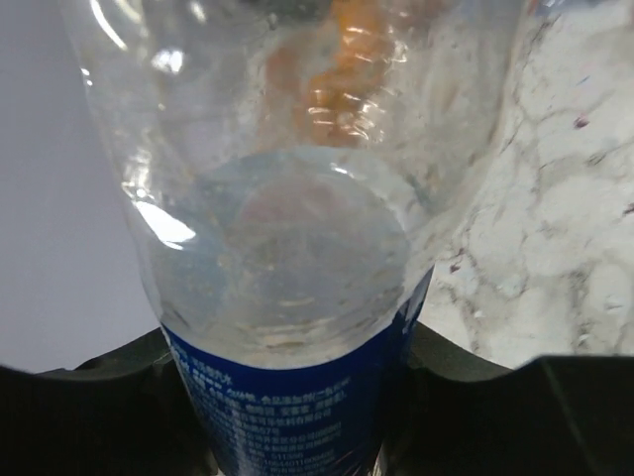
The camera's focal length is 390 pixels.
The photo places the spot at pixel (557,154) at a depth of thirty-one centimetres.
The offset in depth of the spot at pixel (518,128) relative to the spot at pixel (589,213) is five centimetres.
The spot at pixel (585,301) sits twenty-eight centimetres from the camera.
In the depth comparison of the spot at pixel (235,431) and the spot at pixel (469,274), the closer one is the spot at pixel (235,431).
The spot at pixel (275,415) is at a depth of seven centimetres.
A string stretched from the spot at pixel (585,301) to the spot at pixel (469,274) would measure nine centimetres.
